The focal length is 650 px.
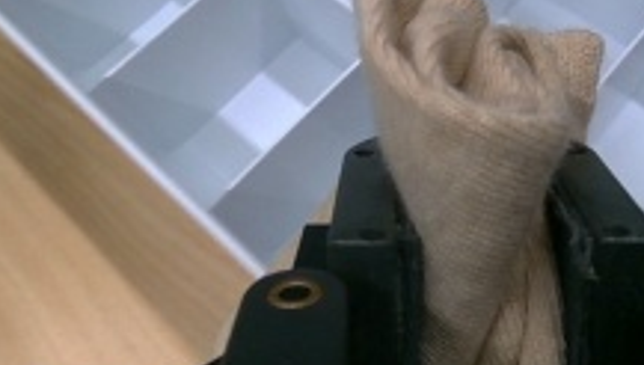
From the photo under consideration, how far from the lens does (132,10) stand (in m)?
0.28

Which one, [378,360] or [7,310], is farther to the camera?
[7,310]

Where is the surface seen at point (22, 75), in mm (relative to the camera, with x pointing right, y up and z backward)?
(-131, 48, -302)

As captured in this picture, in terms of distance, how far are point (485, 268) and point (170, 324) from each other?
188mm

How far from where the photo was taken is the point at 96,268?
0.26 m

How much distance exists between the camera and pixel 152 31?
29.2cm

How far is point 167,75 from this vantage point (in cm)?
23.2

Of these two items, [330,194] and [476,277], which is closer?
[476,277]

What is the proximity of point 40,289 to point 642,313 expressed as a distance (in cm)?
23.7

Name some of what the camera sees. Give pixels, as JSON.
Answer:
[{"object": "beige cloth", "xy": [479, 129]}]

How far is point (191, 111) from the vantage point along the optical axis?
0.25 m

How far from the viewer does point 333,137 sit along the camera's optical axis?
0.708 feet

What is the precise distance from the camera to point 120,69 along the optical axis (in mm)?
215

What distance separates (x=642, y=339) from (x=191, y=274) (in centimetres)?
19.7

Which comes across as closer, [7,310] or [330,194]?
[330,194]

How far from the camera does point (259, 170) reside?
0.641 ft

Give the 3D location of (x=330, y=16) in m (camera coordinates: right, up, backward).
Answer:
(0.004, 0.058, -0.224)

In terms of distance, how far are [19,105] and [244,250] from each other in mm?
185
